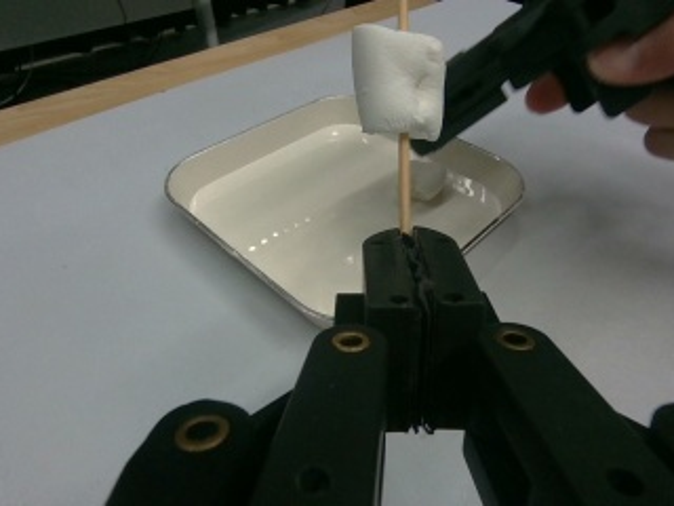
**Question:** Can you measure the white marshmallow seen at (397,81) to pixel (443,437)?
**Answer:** About 12.2 centimeters.

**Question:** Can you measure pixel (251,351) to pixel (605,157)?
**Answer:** About 25.8 centimeters.

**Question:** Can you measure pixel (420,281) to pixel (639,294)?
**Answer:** About 17.7 centimeters.

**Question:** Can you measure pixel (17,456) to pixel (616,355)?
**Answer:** About 23.0 centimeters.

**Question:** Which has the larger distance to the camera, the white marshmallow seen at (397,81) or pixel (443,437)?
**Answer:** Pixel (443,437).

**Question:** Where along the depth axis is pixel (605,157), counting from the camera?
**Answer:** About 29.2 centimeters.

